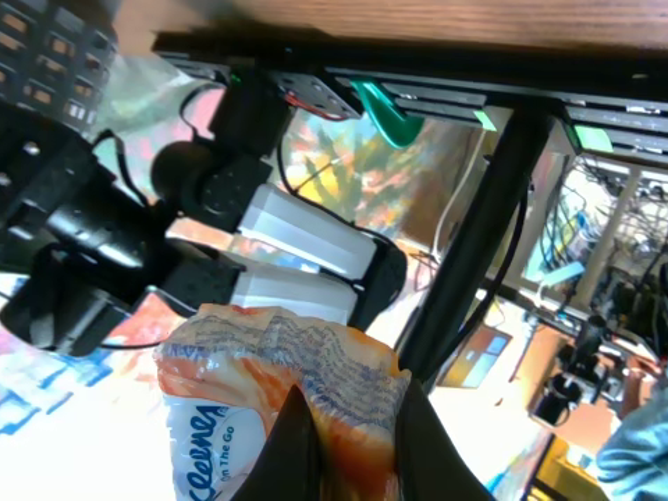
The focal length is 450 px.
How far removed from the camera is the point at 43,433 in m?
1.028

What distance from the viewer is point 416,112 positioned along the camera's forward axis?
34.6 cm

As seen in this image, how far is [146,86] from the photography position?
3.357 feet

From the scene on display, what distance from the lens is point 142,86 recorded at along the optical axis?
3.335 ft

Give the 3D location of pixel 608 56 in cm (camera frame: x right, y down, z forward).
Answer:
(12.4, -8.7, 19.9)

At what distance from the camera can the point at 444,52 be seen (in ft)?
0.865

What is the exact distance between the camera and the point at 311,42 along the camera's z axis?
0.346 m

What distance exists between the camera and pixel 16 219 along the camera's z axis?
25.7 cm

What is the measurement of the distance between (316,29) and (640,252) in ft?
8.150

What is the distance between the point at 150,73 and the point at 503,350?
102.71 inches

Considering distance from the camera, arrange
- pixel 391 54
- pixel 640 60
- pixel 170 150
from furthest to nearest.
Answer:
1. pixel 170 150
2. pixel 391 54
3. pixel 640 60

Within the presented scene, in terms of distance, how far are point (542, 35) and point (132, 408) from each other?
1238 millimetres

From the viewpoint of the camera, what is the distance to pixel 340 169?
56.91 inches

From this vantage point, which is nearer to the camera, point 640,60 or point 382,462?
point 382,462

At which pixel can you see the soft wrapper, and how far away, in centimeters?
[273,365], 9.1 centimeters

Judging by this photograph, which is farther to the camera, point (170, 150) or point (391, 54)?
point (170, 150)

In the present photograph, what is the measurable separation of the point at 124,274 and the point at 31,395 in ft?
2.760

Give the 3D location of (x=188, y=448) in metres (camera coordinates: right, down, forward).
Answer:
(-0.034, 0.046, 0.106)
